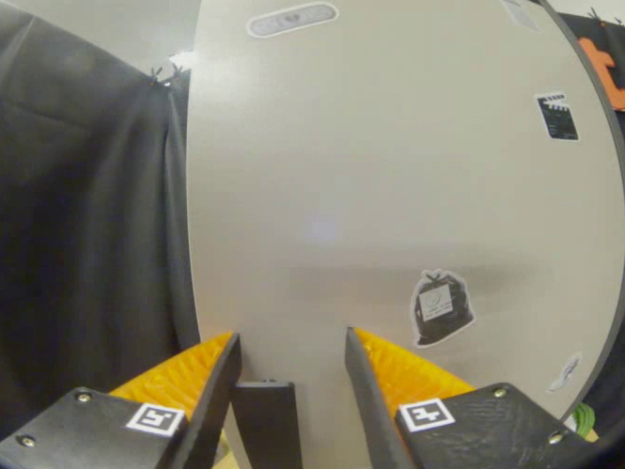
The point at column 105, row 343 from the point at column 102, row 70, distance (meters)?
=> I'd say 0.819 m.
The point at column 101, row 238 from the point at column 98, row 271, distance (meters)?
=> I'd say 0.093 m.
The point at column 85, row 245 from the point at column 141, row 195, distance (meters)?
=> I'd say 0.265 m.
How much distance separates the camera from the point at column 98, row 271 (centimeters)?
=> It's 60.2 cm away.
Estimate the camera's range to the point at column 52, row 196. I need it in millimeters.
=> Around 477 mm.
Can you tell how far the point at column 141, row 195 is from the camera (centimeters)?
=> 77.9 cm, roughly.
